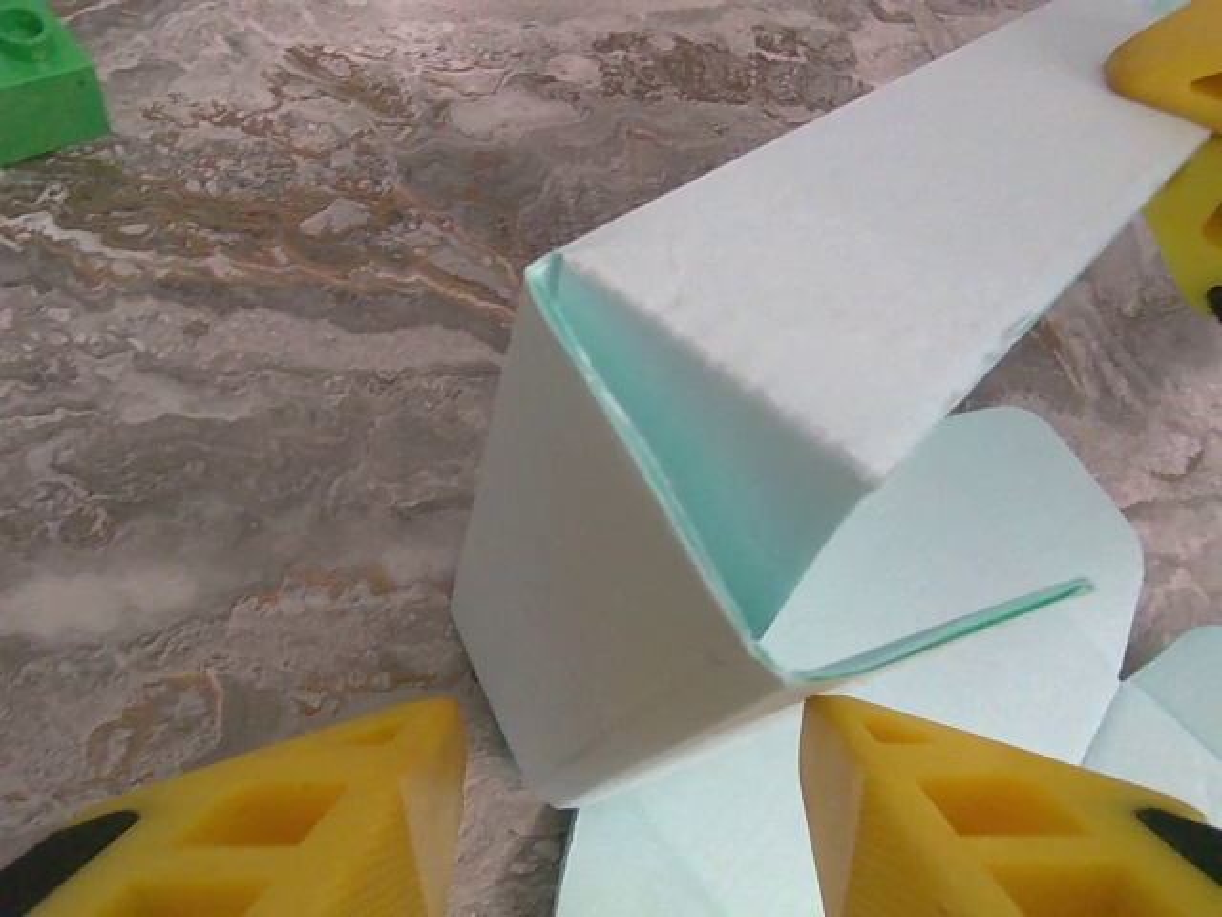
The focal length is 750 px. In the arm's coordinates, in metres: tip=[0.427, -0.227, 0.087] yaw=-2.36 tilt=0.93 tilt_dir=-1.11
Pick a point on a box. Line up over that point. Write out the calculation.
Box: at (764, 381)
Where the gripper would land: (630, 741)
Offset right in the picture ≈ -0.005 m, after correcting for the viewing angle (in raw pixels, the point is right of the landing spot)
Offset up in the picture ≈ 0.026 m
Picture right, in the arm's axes = (cos(yaw), sin(yaw)) = (cos(-2.36), sin(-2.36)) = (-0.710, -0.704)
Picture up, in the arm's axes = (-sin(yaw), cos(yaw)) = (0.704, -0.710)
Move = offset right × picture right + offset up × picture up = -0.005 × (-0.710, -0.704) + 0.026 × (0.704, -0.710) = (0.022, -0.015) m
Goal = tip + move = (0.427, -0.227) + (0.022, -0.015) = (0.449, -0.242) m
Length of the move = √(0.022² + (-0.015)²) = 0.027 m
Lined up before moving (within 0.02 m)? 0.027 ≥ 0.02, so no
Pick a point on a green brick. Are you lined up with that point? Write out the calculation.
Green brick: at (42, 83)
Where the gripper would land: (630, 741)
Offset right in the picture ≈ -0.103 m
Offset up in the picture ≈ 0.118 m
Picture right, in the arm's axes = (cos(yaw), sin(yaw)) = (cos(-2.36), sin(-2.36)) = (-0.710, -0.704)
Picture up, in the arm's axes = (-sin(yaw), cos(yaw)) = (0.704, -0.710)
Move = offset right × picture right + offset up × picture up = -0.103 × (-0.710, -0.704) + 0.118 × (0.704, -0.710) = (0.156, -0.011) m
Goal = tip + move = (0.427, -0.227) + (0.156, -0.011) = (0.583, -0.238) m
Length of the move = √(0.156² + (-0.011)²) = 0.156 m
Lined up (within 0.02 m)? 0.156 ≥ 0.02, so no
